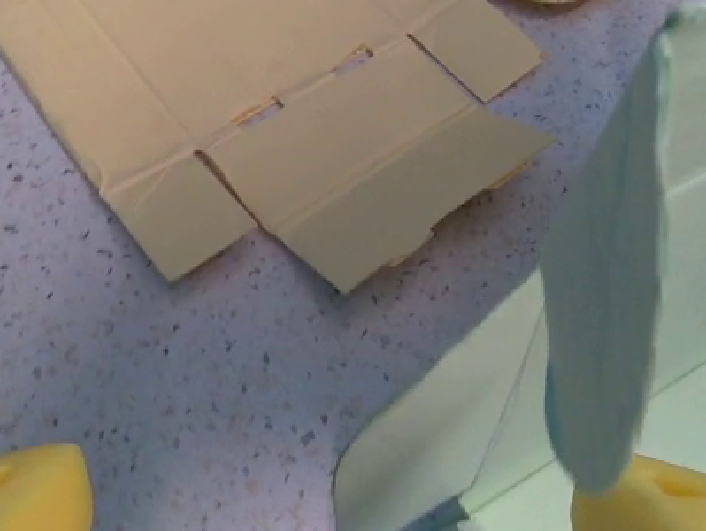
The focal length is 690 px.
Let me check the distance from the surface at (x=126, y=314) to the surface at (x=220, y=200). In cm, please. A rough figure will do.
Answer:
5
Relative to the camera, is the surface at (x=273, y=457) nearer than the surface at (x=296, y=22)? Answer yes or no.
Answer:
Yes
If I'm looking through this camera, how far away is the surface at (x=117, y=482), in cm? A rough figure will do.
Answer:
20
